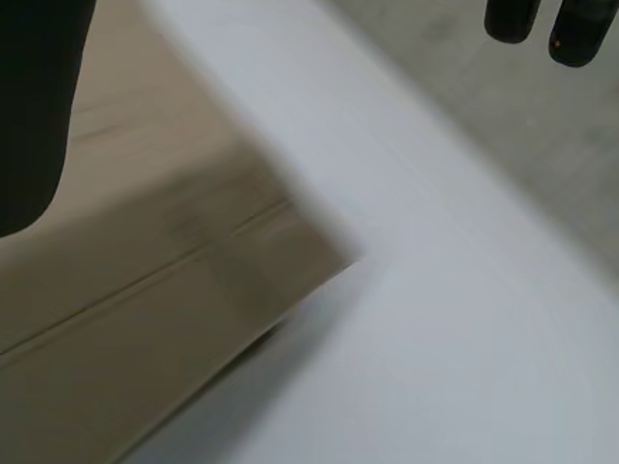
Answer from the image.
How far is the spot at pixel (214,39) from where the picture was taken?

By my estimate, the spot at pixel (214,39) is 0.506 m from the camera.

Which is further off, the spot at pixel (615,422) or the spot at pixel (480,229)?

Of the two, the spot at pixel (615,422) and the spot at pixel (480,229), the farther is the spot at pixel (480,229).

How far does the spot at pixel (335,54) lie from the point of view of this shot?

The spot at pixel (335,54) has a depth from the camera of 0.593 m.

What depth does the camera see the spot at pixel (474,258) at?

From the lens, the spot at pixel (474,258) is about 0.491 m away.

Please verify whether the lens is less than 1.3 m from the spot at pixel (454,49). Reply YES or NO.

YES.

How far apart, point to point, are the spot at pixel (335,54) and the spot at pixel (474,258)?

Straight-line distance, the spot at pixel (335,54) to the spot at pixel (474,258): 0.265 m.

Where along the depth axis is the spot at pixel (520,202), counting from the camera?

Measured from the camera, the spot at pixel (520,202) is 0.618 m away.

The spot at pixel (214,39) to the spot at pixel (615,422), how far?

A straight line from the spot at pixel (214,39) to the spot at pixel (615,422) would be 0.478 m long.

